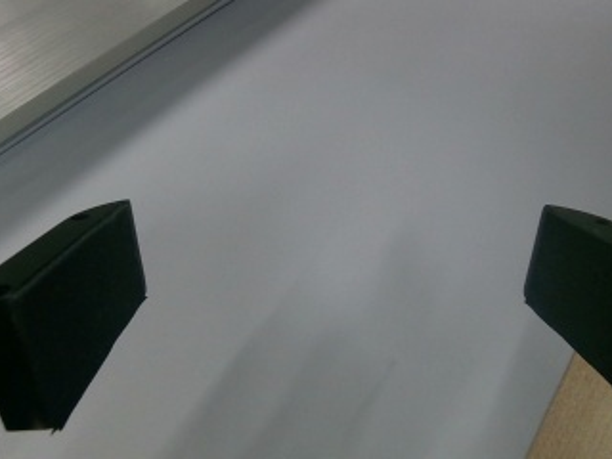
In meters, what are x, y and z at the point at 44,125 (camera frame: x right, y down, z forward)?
(-0.127, -0.051, 0.201)

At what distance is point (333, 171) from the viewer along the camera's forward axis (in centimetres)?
18.3

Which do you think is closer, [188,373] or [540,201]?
[188,373]

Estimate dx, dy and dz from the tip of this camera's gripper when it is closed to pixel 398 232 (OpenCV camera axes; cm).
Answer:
(2.7, -0.1, 5.3)

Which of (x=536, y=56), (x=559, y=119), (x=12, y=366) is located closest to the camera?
(x=12, y=366)

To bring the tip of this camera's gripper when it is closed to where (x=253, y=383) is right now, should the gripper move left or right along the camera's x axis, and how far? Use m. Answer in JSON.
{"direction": "left", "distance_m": 0.027}

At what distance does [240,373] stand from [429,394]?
6.1 centimetres

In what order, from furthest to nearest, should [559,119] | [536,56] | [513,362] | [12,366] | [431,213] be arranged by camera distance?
1. [536,56]
2. [559,119]
3. [431,213]
4. [513,362]
5. [12,366]

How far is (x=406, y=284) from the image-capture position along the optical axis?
152 mm

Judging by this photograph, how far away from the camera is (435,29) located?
0.238 meters

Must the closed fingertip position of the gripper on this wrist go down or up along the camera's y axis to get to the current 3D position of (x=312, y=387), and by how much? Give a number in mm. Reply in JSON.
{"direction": "down", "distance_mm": 49}

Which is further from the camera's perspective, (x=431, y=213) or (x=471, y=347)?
(x=431, y=213)

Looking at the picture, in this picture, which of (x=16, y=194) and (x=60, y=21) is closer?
(x=16, y=194)

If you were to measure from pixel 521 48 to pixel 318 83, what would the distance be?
115 mm

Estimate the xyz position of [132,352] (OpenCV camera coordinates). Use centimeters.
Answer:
(-5.9, 4.2, 14.1)

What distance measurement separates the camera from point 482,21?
0.788 ft

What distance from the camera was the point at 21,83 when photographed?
0.196m

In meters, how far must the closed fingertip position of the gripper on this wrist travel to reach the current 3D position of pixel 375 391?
0.055

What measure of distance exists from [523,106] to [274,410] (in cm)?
18.0

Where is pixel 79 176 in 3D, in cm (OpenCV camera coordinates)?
(-10.1, -2.3, 18.4)

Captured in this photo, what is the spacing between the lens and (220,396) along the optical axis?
0.132m

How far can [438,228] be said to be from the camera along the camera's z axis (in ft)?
0.541

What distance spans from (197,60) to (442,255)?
6.57 inches

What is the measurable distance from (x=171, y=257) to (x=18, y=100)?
4.34 inches

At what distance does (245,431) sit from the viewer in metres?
0.127

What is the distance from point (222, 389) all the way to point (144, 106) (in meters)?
0.146

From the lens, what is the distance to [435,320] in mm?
144
